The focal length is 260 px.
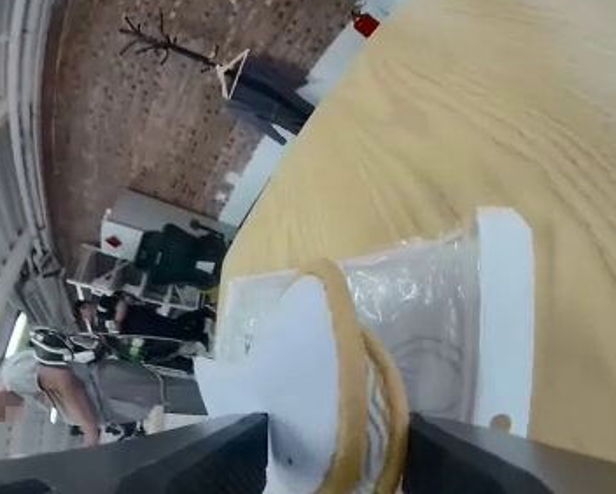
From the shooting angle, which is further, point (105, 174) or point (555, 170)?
point (105, 174)

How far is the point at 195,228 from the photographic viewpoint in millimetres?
2561

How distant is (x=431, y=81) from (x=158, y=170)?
317.1 centimetres

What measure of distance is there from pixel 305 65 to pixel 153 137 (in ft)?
5.25

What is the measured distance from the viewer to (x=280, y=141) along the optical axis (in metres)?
2.25

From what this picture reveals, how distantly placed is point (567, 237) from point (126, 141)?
3239 millimetres

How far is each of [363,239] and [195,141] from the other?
2835mm

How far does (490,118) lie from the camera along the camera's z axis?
0.399 feet

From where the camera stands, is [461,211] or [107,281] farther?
[107,281]

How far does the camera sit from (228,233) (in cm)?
327.6

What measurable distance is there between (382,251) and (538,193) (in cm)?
9.2

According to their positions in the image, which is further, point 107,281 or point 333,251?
point 107,281

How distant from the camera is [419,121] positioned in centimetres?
17.2

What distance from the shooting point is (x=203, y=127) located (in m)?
2.44

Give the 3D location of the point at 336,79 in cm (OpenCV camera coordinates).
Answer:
(22.6, -145.4, 215.0)

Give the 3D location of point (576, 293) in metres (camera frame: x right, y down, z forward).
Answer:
(0.096, 0.013, 0.067)

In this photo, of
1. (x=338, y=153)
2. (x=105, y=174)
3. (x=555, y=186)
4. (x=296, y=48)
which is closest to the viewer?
(x=555, y=186)

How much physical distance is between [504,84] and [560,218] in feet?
0.29

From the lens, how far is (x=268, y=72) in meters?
1.98

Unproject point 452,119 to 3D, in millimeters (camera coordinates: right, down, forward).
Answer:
(87, -81, 146)

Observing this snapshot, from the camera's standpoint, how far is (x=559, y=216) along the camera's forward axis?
0.264 ft

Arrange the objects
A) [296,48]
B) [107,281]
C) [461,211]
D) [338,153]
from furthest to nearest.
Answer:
1. [107,281]
2. [296,48]
3. [338,153]
4. [461,211]

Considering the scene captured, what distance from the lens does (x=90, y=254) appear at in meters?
3.39
